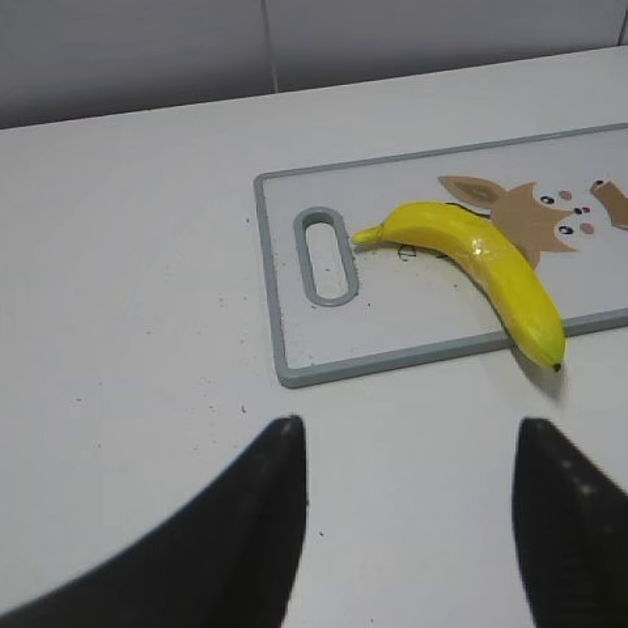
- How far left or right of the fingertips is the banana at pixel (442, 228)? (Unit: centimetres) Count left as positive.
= -3.1
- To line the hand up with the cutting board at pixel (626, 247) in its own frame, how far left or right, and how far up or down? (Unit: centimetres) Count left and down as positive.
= (-17.7, 7.6)
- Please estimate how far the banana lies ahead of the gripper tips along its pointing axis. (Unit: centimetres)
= 36.9
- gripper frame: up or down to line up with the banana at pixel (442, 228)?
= down
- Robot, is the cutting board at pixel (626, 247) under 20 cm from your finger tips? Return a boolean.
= false
